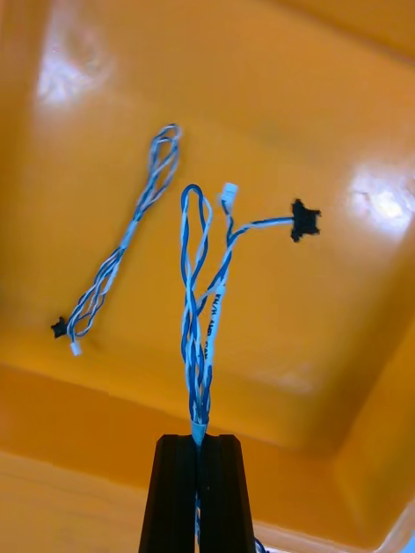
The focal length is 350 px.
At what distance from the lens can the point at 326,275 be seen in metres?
0.230

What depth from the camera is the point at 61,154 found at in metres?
0.203

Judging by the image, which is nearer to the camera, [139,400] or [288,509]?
[288,509]

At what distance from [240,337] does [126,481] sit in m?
0.111

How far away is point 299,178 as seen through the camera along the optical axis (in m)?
0.212

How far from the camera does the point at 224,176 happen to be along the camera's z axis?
210 mm

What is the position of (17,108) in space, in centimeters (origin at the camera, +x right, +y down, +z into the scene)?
(-10.8, -9.6, 19.3)

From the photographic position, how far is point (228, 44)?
0.191 m

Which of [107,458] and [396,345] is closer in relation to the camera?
[107,458]

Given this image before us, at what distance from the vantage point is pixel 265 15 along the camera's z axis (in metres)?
0.188

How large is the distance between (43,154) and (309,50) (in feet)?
0.536

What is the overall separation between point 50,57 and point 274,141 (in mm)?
135

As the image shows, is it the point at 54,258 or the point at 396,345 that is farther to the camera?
the point at 396,345

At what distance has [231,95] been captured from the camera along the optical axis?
0.198 meters

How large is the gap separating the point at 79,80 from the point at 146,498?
240 mm

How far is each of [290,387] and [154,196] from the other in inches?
6.50

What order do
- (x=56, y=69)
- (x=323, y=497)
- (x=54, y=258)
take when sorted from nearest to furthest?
(x=56, y=69) → (x=54, y=258) → (x=323, y=497)

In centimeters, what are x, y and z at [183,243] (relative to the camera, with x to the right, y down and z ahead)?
(-1.5, -2.1, 21.7)

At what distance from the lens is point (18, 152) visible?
20.2cm

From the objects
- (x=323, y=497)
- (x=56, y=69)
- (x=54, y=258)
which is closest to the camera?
(x=56, y=69)

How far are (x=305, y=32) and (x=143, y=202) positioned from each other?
13.1 centimetres

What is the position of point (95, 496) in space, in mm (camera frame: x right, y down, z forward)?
(-64, 126, 195)

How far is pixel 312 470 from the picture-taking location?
10.24 inches
